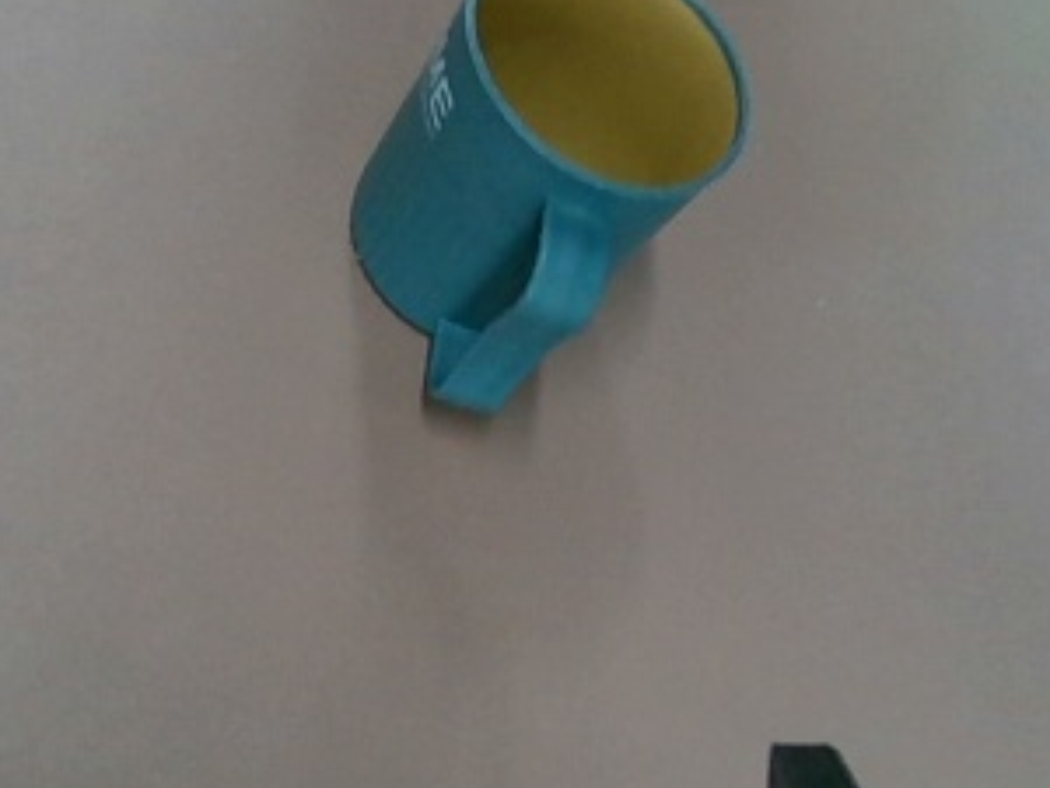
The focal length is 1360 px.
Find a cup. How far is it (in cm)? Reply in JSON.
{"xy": [575, 106], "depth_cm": 39.5}
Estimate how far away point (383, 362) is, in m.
0.39
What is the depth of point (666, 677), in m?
0.37
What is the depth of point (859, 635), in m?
0.41
